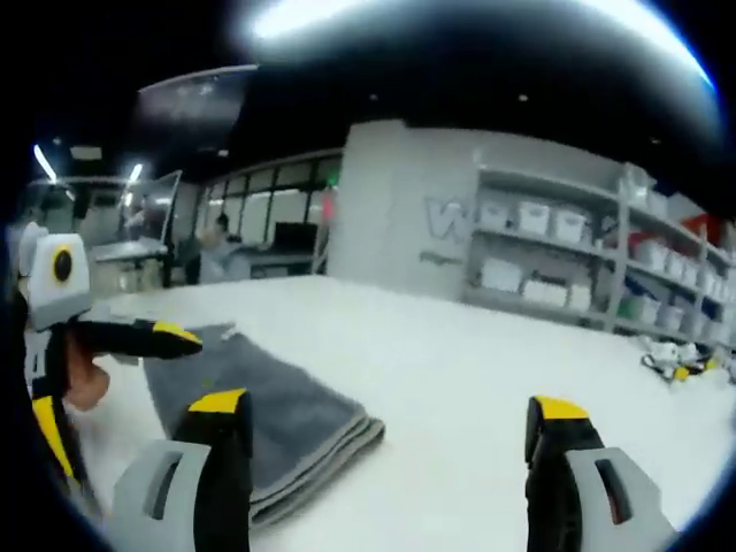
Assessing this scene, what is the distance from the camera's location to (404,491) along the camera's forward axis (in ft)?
0.50

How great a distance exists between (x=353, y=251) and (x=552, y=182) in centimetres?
242.6

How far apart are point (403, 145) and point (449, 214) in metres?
1.11

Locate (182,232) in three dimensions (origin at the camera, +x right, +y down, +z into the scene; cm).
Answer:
(-409.4, -109.3, 363.0)

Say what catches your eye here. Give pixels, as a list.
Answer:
- person (214, 240)

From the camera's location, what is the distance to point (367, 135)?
2.89 metres

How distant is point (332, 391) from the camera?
254 millimetres

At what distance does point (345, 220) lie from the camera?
307.4cm

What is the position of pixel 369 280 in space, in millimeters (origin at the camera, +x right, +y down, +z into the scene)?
(-165, -79, 3046)

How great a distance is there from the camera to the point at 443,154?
8.525 feet

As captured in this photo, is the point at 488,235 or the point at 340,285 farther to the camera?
the point at 488,235

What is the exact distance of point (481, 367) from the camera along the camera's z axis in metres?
0.42

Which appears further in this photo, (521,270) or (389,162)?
(389,162)

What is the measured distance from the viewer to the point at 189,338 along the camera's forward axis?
0.515 ft

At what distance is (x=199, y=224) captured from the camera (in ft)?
13.29

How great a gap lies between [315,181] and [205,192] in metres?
3.03

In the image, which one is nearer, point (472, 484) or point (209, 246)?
point (472, 484)

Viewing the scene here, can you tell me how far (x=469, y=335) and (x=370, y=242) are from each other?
249.0 centimetres
